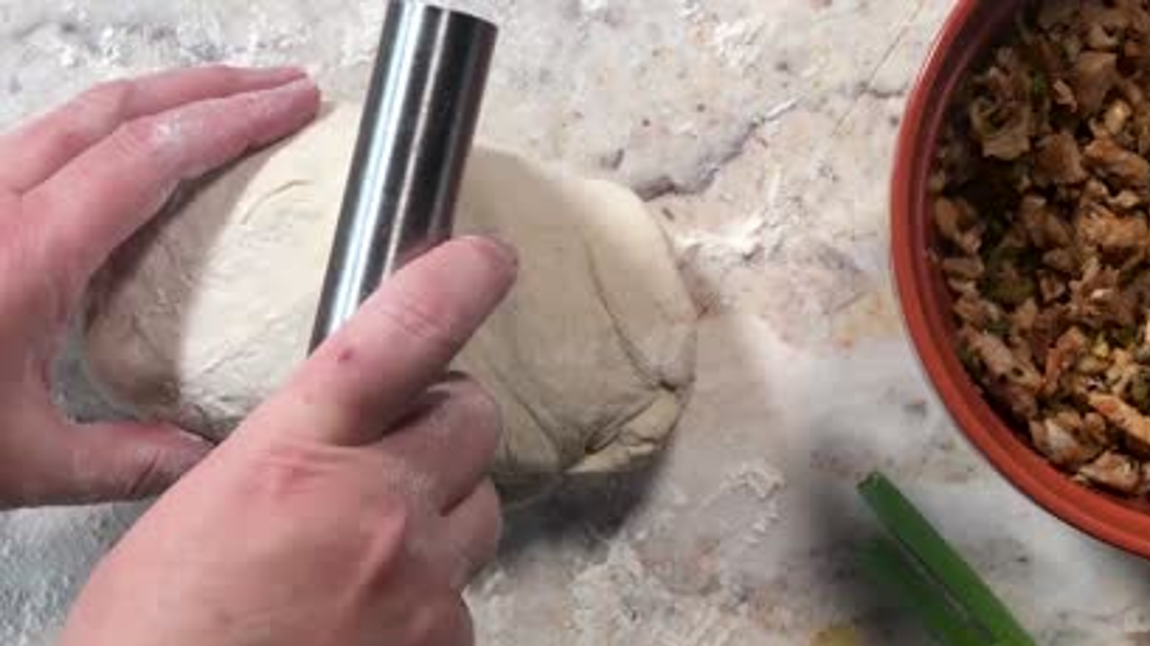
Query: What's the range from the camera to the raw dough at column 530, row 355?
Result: Approx. 68.4 cm
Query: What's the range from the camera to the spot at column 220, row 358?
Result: Approx. 66.7 cm
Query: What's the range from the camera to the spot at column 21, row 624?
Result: Approx. 76.2 cm
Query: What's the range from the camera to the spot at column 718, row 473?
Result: Approx. 74.0 cm
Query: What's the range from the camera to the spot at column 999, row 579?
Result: Approx. 73.7 cm
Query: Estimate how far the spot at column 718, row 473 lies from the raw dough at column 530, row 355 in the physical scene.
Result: Approx. 8.8 cm
